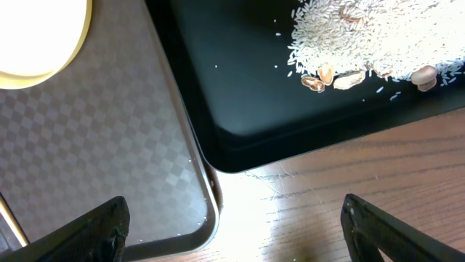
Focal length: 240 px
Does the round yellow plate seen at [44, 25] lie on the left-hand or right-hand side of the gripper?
left
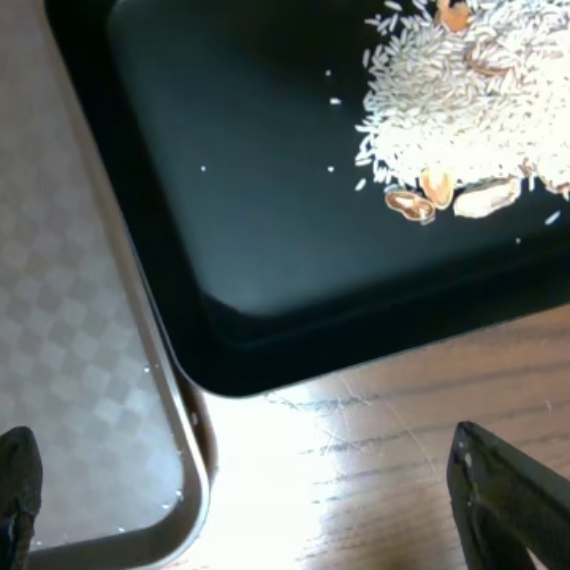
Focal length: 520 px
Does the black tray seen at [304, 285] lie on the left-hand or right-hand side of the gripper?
right
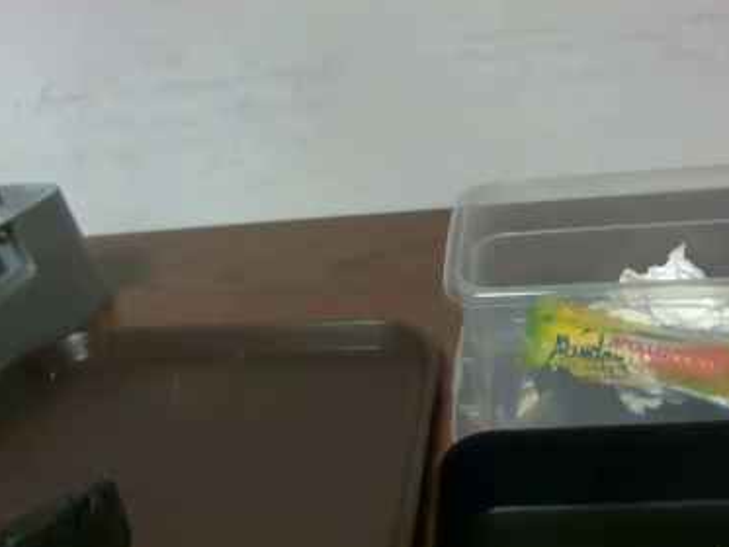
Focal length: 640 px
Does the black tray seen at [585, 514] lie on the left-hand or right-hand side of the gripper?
right
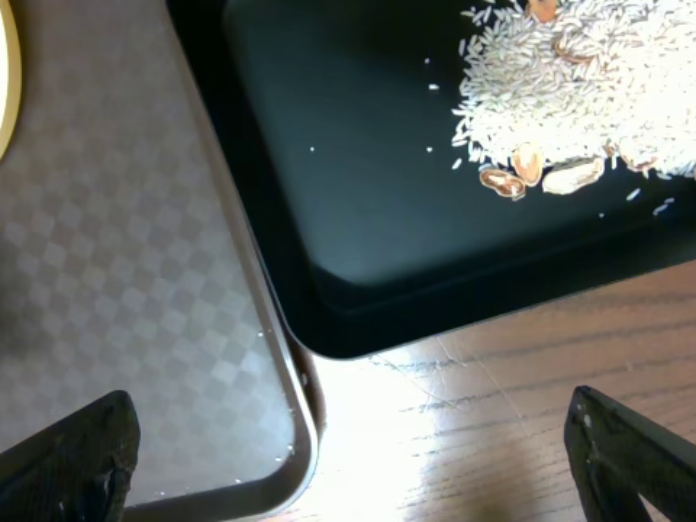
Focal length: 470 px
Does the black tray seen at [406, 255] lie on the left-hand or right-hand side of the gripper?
right
